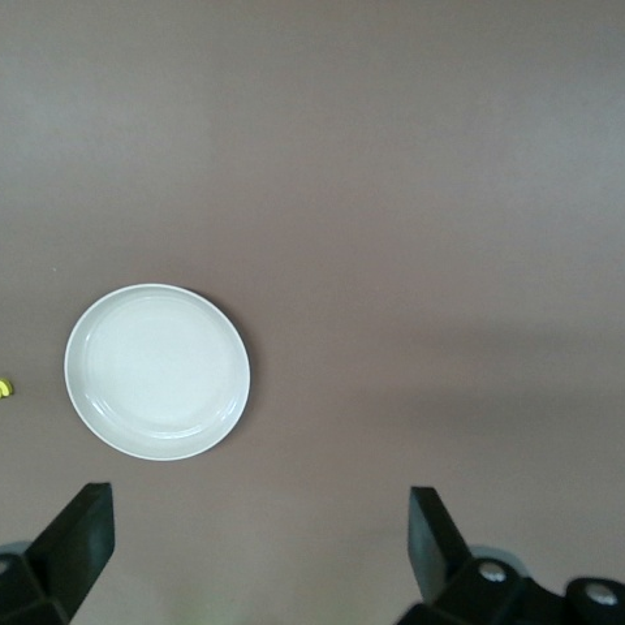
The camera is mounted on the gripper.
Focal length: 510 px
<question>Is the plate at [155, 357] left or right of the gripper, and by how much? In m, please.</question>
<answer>Left by 0.144 meters</answer>
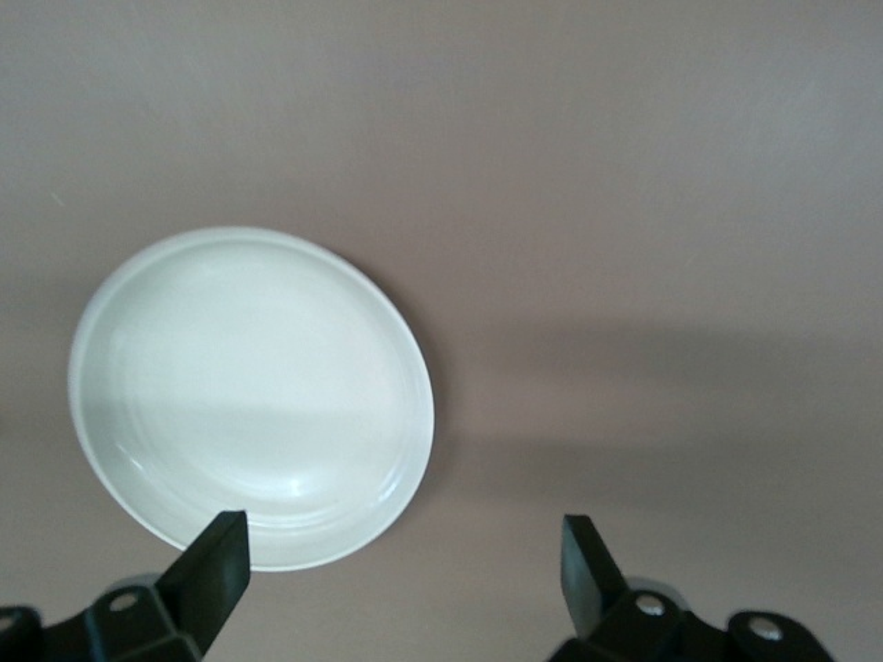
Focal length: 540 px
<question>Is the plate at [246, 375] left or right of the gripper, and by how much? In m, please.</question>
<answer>Left by 0.103 meters</answer>
